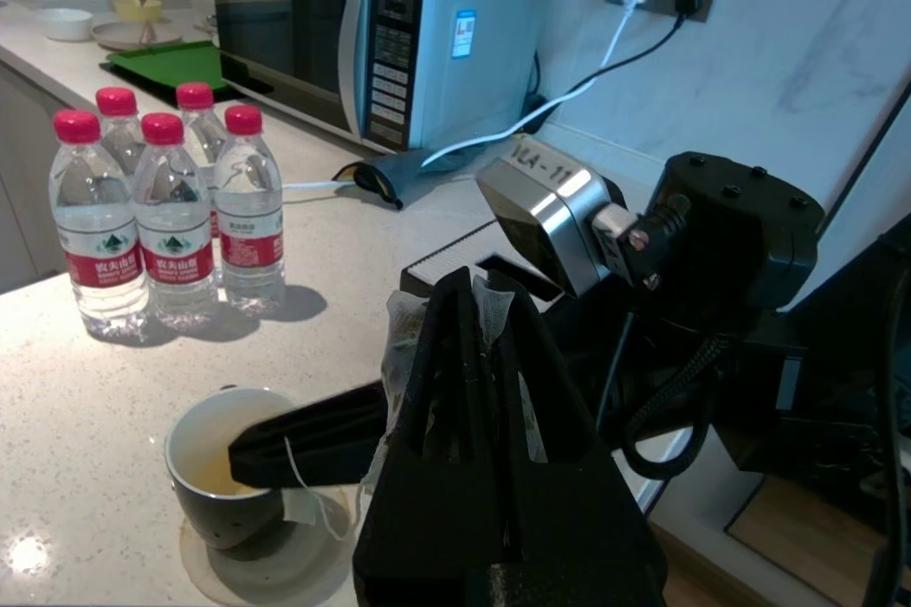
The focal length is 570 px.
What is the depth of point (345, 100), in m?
0.855
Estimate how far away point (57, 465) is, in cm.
43.5
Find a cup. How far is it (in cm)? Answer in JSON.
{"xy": [231, 509], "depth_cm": 33.0}
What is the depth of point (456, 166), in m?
0.927
